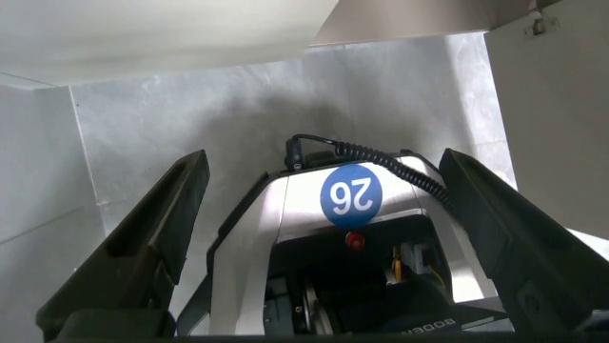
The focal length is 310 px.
### Say whether point (588, 161) is located less than 100 cm from the camera that shot this. Answer yes or no.
Yes.

### Can you see whether point (384, 318) or point (413, 98) is farther from the camera? Answer in a sentence.
Point (413, 98) is more distant.

### Distance of point (575, 88) from the lens? Roughly is fine. Tell me briefly.
Roughly 46 cm.

### What distance separates point (335, 24) from the camera? Roughly is fine. Tell me briefly.
Somewhere near 48 cm.

### Where along the depth axis is point (503, 40), counting from the camera? Roughly is fine. Answer in a sentence.
Point (503, 40) sits about 55 cm away.

### How far do you reckon point (335, 24) is from point (503, 40)? Roughly is fine. Tell me briefly.
Best guess: 32 cm.

